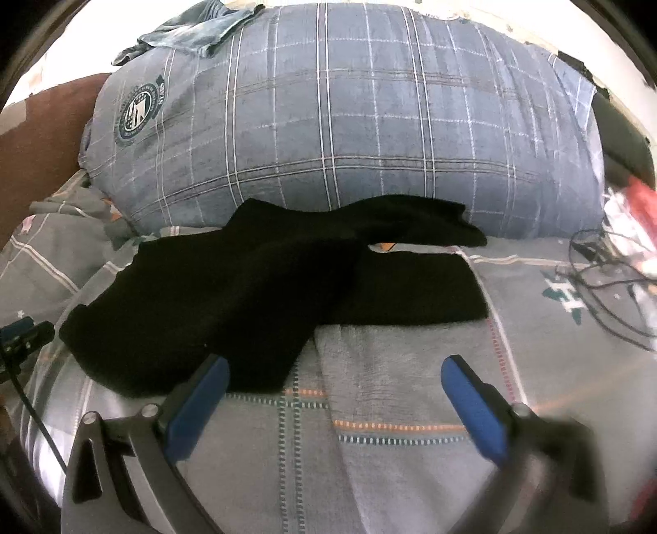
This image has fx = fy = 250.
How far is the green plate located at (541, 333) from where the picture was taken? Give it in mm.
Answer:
not found
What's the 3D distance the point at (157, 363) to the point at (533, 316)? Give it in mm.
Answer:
354
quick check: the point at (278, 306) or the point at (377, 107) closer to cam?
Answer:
point at (278, 306)
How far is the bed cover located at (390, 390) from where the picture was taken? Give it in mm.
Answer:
162
